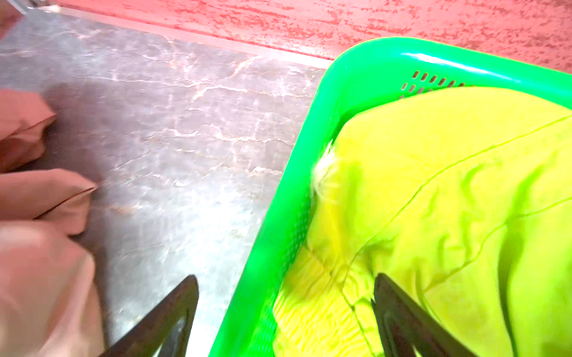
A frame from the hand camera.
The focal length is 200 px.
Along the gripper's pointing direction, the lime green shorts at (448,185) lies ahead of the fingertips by 81 millimeters.
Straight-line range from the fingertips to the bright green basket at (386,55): 185 millimeters.
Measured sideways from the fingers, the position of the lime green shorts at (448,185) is 139 millimeters to the right.
